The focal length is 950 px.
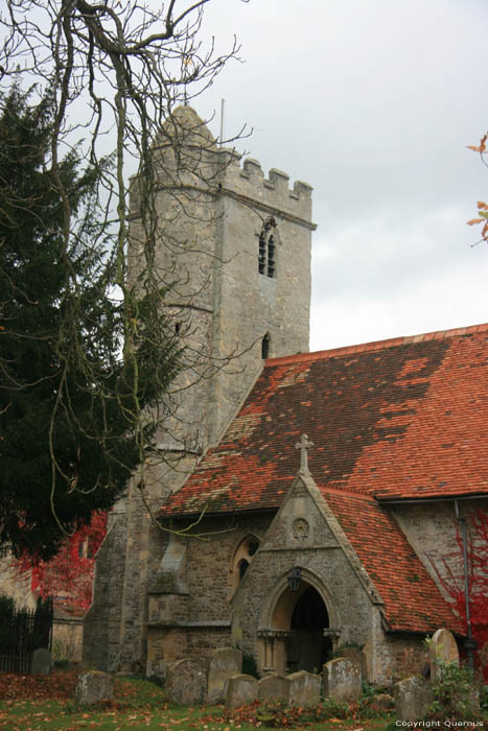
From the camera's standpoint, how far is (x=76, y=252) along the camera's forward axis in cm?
1847

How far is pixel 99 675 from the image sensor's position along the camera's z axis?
15117 millimetres

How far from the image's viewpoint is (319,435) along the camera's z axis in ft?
76.0

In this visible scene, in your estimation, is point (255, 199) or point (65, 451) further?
point (255, 199)

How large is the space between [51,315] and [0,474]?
296 centimetres

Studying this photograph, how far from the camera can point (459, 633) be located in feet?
58.7

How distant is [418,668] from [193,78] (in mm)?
12851

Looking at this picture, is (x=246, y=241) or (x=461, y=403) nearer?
(x=461, y=403)

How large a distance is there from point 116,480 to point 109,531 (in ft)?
25.9

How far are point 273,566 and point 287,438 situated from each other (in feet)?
18.0

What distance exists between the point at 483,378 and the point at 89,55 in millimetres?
16612

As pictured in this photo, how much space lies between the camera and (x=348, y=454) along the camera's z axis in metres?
22.0

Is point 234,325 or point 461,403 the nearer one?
point 461,403

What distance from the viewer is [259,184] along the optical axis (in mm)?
28516

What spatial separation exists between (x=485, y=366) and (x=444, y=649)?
27.9 ft

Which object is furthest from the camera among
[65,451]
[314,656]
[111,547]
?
[111,547]

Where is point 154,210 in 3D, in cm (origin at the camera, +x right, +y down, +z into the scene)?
(-70, -121, 741)

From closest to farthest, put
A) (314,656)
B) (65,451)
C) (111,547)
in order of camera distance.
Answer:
(65,451), (314,656), (111,547)

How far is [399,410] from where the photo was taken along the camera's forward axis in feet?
74.4

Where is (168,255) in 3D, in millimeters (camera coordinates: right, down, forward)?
(-2053, -3008, 25984)

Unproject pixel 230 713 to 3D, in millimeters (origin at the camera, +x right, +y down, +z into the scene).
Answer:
(-197, 5054, 13812)

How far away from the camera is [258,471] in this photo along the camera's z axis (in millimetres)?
22578

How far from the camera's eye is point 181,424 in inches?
988
